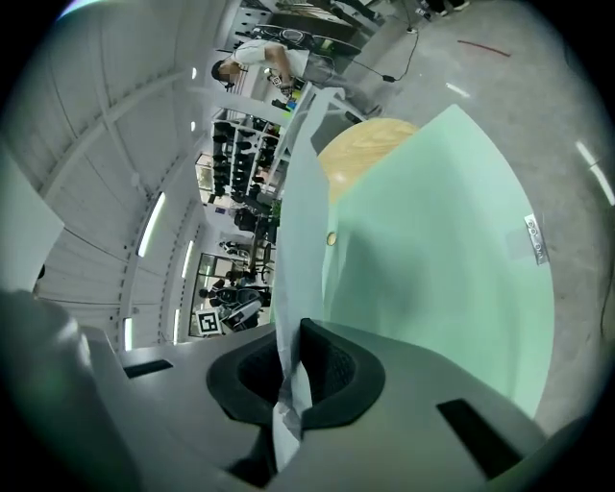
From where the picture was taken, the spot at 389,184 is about 17 centimeters away.
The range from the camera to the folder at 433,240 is 11 centimeters.
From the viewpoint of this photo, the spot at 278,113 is 199 centimeters away.
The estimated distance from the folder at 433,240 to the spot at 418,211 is 4 centimeters.
